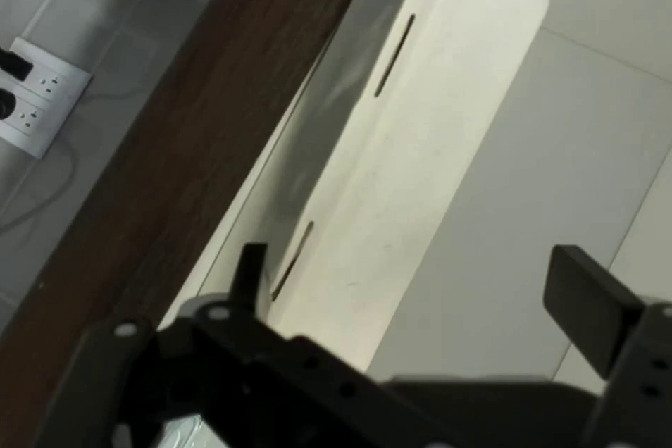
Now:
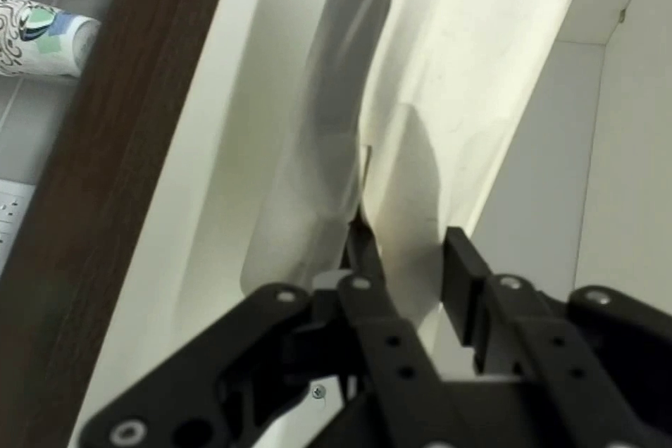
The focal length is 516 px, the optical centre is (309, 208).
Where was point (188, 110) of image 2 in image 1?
[292, 113]
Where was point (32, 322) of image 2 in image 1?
[94, 287]
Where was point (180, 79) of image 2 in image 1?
[292, 76]
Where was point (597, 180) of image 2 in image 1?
[639, 231]
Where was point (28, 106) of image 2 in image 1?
out of view
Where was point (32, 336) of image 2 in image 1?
[93, 300]
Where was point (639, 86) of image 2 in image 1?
out of view
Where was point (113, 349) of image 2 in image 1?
hidden
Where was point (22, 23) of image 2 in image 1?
out of view
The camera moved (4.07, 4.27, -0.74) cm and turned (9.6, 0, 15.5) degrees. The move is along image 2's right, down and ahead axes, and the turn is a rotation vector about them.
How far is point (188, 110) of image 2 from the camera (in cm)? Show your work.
In image 1: (292, 113)
Lens distortion: small
Corrected for the turn = (292, 113) rotated by (-9.6, 0, -15.5) degrees = (279, 207)
Parallax in y = 207 - 110 = 97 px
Pixels from centre = 207 - 208 = -1 px
Depth = (focal length * move down - pixels from centre * move ahead) / parallax = (516 * 4.27 - (-1) * (-0.74)) / 97 = (2203.32 - 0.74) / 97 = 2202.58 / 97 = 22.7 cm
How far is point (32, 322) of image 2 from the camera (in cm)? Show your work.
In image 1: (94, 287)
Lens distortion: small
Corrected for the turn = (94, 287) rotated by (-9.6, 0, -15.5) degrees = (126, 436)
Parallax in y = 436 - 322 = 114 px
Pixels from centre = 436 - 208 = 228 px
Depth = (focal length * move down - pixels from centre * move ahead) / parallax = (516 * 4.27 - 228 * (-0.74)) / 114 = (2203.32 - (-168.72)) / 114 = 2372.04 / 114 = 20.8 cm
